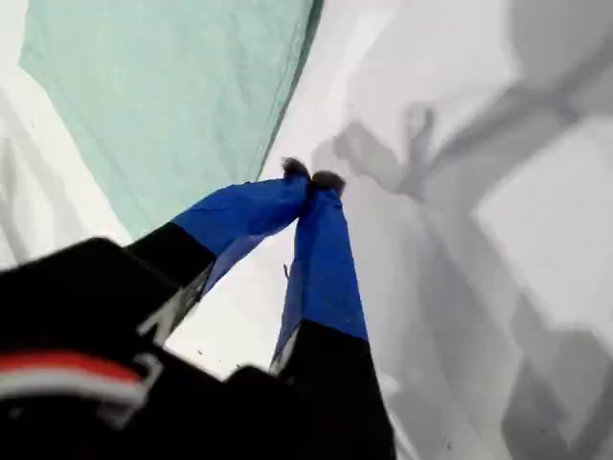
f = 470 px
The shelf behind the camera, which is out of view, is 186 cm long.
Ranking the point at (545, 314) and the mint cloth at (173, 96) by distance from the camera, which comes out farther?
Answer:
the mint cloth at (173, 96)
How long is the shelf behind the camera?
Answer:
186 cm
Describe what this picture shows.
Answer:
A black gripper with blue-covered fingertips is held over a white surface with shadows on it, next to a piece of pale green fabric.
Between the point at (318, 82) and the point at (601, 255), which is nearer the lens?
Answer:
the point at (601, 255)
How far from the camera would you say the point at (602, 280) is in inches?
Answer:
about 5.1 inches
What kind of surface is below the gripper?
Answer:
A plain white surface
